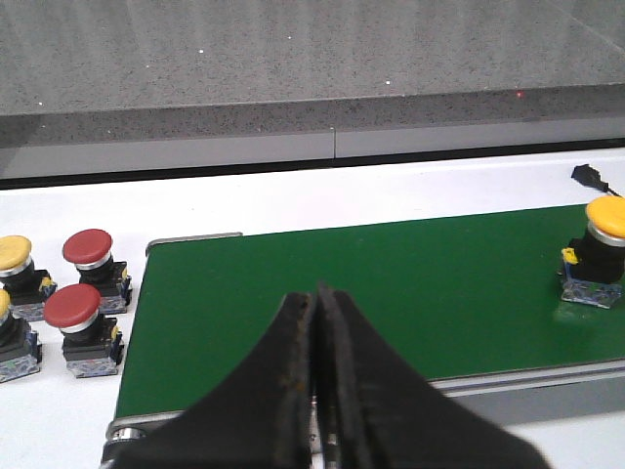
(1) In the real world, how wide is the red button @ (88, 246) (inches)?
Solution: around 1.4 inches
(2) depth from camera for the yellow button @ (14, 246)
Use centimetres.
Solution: around 38.8 centimetres
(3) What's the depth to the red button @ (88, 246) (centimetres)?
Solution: around 38.7 centimetres
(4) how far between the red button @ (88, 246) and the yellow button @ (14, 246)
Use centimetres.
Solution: around 6.0 centimetres
